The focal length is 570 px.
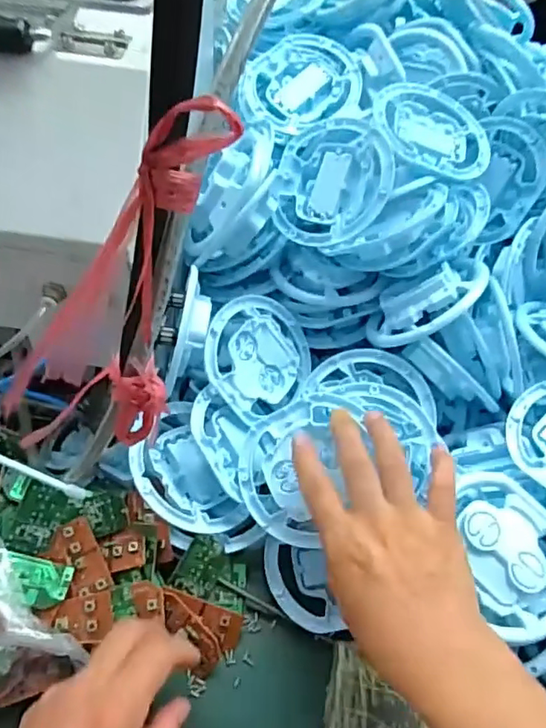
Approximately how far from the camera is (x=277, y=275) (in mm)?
490

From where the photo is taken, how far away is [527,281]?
476 mm

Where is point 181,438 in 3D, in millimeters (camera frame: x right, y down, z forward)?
(-71, 58, 439)

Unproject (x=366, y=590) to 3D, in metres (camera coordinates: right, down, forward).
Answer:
(0.051, 0.124, 0.310)

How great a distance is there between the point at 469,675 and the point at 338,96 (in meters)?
0.474

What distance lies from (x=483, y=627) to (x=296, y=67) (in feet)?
1.608

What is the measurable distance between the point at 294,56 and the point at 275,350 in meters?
0.289

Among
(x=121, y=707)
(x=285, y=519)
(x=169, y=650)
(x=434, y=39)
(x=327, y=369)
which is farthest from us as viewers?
(x=434, y=39)

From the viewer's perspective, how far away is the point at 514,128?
18.70 inches

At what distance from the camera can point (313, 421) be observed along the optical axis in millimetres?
405

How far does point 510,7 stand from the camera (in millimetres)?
565

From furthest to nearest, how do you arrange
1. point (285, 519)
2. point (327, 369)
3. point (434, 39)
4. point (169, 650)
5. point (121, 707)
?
point (434, 39)
point (327, 369)
point (285, 519)
point (169, 650)
point (121, 707)

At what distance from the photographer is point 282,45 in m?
0.533

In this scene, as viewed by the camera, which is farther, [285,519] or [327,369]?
[327,369]

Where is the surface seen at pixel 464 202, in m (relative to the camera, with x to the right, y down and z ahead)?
(0.160, -0.136, 0.473)

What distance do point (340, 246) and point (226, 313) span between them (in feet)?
0.337

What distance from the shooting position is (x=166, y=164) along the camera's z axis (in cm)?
18.2

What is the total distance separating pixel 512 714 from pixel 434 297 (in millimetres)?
268

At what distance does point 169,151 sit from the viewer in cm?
18.1

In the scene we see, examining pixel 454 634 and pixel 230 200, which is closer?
pixel 454 634

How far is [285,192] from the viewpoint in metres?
0.476

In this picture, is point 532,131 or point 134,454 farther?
point 532,131

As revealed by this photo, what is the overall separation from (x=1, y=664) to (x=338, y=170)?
420 millimetres
